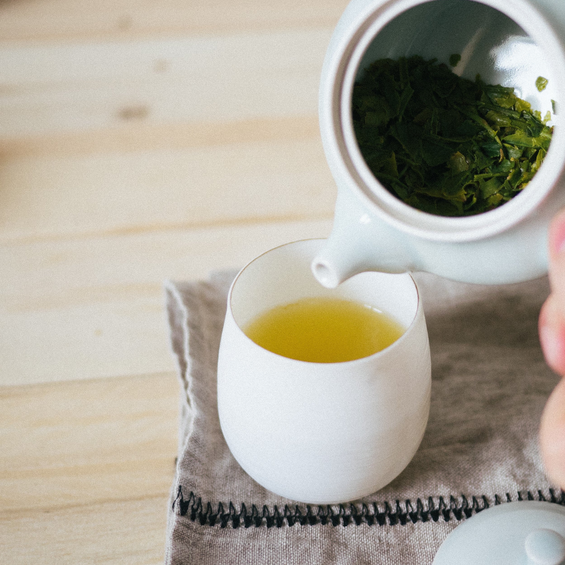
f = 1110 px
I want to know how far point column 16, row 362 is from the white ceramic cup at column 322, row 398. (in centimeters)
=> 16.7 centimeters
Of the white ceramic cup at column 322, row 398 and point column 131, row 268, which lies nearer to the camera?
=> the white ceramic cup at column 322, row 398
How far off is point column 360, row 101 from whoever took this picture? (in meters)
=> 0.347 meters
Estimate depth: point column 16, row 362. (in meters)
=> 0.461 meters
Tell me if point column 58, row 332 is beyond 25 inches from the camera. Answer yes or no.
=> no
